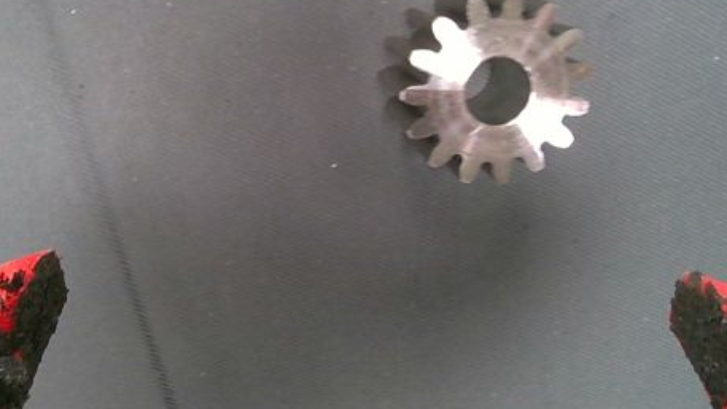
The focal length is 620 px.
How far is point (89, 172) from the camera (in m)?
0.159
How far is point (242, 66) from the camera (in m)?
0.155
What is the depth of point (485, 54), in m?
0.152
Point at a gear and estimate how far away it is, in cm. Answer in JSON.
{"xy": [490, 140], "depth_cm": 15.6}
